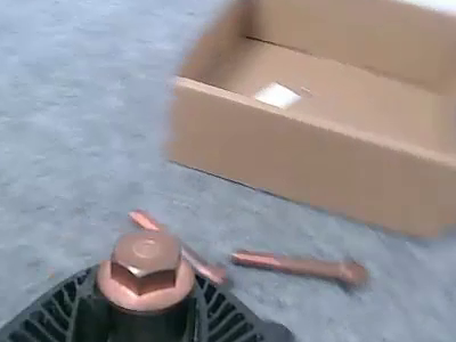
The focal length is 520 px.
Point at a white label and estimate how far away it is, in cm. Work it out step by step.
Pixel: (271, 90)
Edges: (261, 90), (295, 101)
Span in the image = √((295 − 261)² + (101 − 90)²) = 36 px
Physical span ≈ 2.7 cm
Distance = focal length × physical span / span in the image = 520 × 2.7 / 36 = 39.0 cm
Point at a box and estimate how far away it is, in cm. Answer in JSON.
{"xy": [340, 100], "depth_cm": 40.1}
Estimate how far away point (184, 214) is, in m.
0.318
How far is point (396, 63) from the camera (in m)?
0.423
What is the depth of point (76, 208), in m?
0.315
